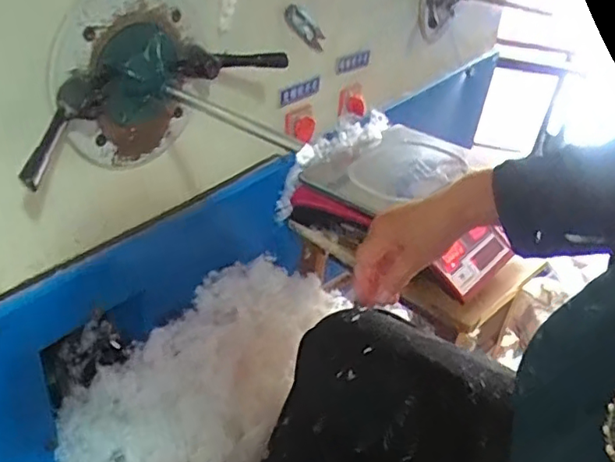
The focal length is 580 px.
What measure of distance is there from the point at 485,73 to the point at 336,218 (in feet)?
2.71

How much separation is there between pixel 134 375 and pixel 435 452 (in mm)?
391

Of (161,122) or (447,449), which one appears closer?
(447,449)

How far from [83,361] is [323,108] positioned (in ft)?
1.77

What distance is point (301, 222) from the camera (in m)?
0.96

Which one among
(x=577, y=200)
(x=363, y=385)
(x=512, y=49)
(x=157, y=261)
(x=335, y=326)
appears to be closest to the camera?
(x=577, y=200)

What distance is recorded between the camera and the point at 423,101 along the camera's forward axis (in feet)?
4.29

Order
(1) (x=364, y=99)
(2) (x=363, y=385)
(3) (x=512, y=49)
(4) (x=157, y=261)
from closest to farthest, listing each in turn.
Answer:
(2) (x=363, y=385) < (4) (x=157, y=261) < (1) (x=364, y=99) < (3) (x=512, y=49)

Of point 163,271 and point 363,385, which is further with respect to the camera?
point 163,271

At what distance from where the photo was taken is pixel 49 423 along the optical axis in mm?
702

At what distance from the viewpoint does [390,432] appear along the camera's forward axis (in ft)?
1.82

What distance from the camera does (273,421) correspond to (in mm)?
782

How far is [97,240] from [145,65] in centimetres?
21.9

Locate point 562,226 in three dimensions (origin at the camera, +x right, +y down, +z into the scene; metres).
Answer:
(0.227, -0.004, 0.521)

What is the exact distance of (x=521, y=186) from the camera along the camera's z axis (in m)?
0.52

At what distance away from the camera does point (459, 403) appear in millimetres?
528

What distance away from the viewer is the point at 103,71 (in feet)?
1.90

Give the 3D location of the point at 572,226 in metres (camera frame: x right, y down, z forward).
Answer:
(0.235, -0.004, 0.519)

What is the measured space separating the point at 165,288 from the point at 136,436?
0.640 feet

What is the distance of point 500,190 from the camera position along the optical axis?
525 millimetres

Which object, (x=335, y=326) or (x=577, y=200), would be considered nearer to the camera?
(x=577, y=200)

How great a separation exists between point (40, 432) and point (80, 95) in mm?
415

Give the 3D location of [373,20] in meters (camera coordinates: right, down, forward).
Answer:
(0.114, -0.362, 1.010)
